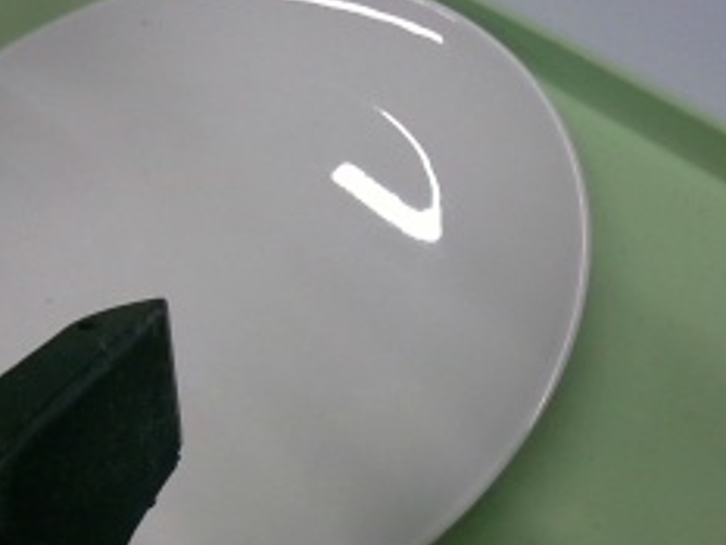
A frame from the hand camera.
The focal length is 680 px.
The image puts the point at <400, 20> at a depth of 217 mm.
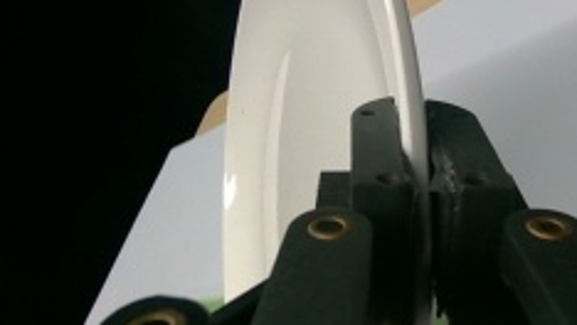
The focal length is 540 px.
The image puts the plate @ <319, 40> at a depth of 210 mm.
